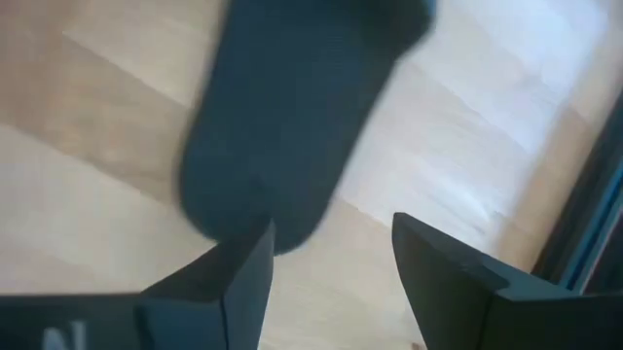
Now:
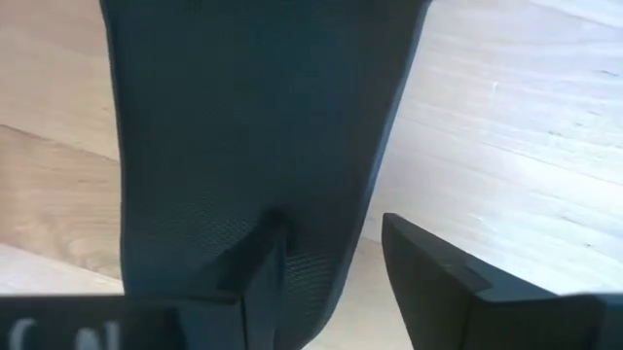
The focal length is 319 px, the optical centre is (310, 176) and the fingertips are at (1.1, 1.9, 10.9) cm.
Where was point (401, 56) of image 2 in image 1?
[376, 90]
